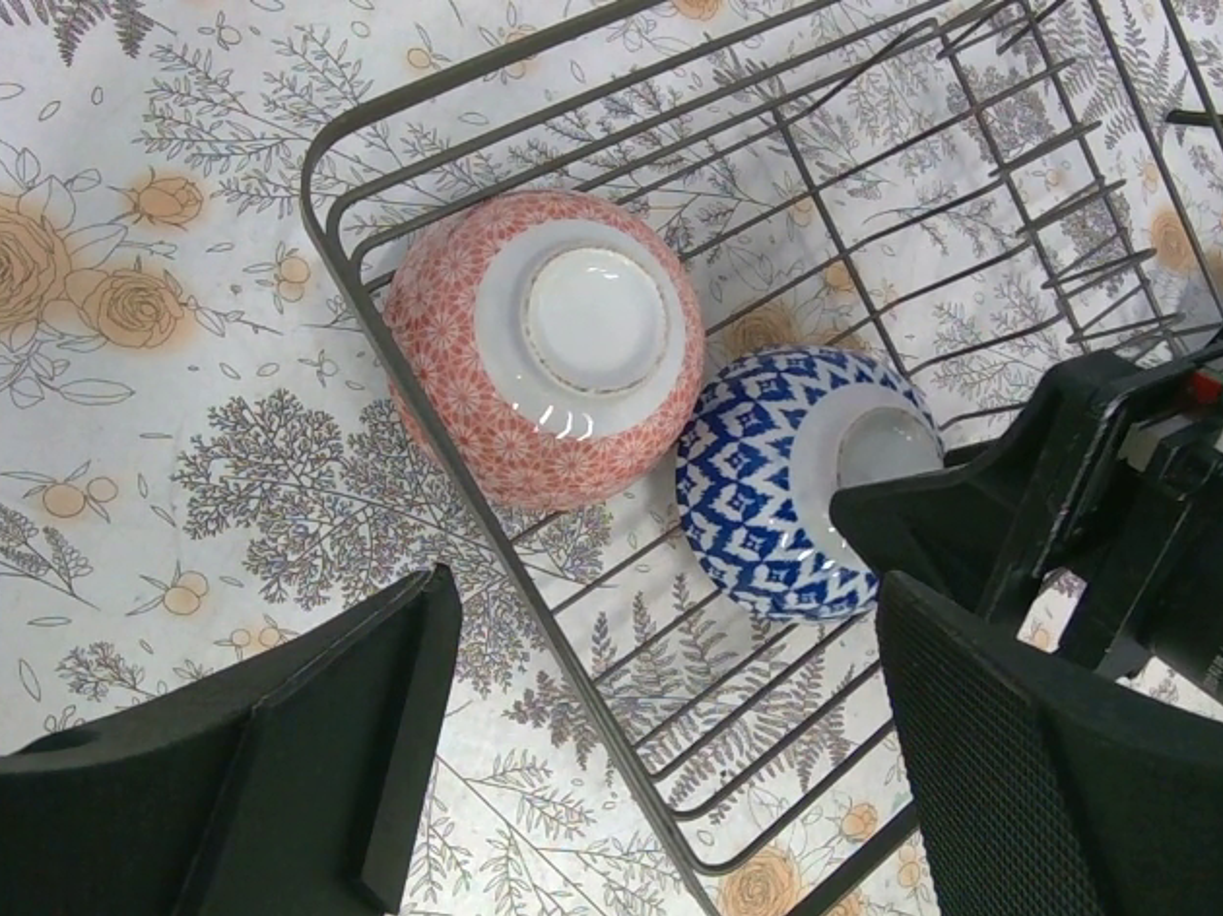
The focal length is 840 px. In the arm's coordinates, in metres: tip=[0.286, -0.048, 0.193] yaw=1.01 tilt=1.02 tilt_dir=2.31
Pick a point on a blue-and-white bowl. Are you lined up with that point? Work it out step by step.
Blue-and-white bowl: at (810, 425)
Spot straight below the gripper: (517, 566)
Gap right in the picture ≈ 0.104 m
Gap up in the picture ≈ 0.049 m
Picture right, in the arm's axes = (cos(yaw), sin(yaw)) = (cos(1.01), sin(1.01)) = (0.532, 0.847)
Picture up, in the arm's axes = (-sin(yaw), cos(yaw)) = (-0.847, 0.532)
Move = gap right × picture right + gap up × picture up = 0.104 × (0.532, 0.847) + 0.049 × (-0.847, 0.532) = (0.014, 0.114) m
New position = tip + move = (0.286, -0.048) + (0.014, 0.114) = (0.300, 0.066) m
Distance to move = √(0.014² + 0.114²) = 0.115 m
Lined up (within 0.02 m)? 0.115 ≥ 0.02, so no
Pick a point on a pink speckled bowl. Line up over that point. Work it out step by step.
Pink speckled bowl: at (540, 311)
Spot straight below the gripper: (517, 566)
Gap right in the picture ≈ 0.003 m
Gap up in the picture ≈ 0.075 m
Picture right, in the arm's axes = (cos(yaw), sin(yaw)) = (cos(1.01), sin(1.01)) = (0.532, 0.847)
Picture up, in the arm's axes = (-sin(yaw), cos(yaw)) = (-0.847, 0.532)
Move = gap right × picture right + gap up × picture up = 0.003 × (0.532, 0.847) + 0.075 × (-0.847, 0.532) = (-0.062, 0.042) m
New position = tip + move = (0.286, -0.048) + (-0.062, 0.042) = (0.224, -0.006) m
Distance to move = √((-0.062)² + 0.042²) = 0.075 m
Already lined up (within 0.02 m)? 0.075 ≥ 0.02, so no
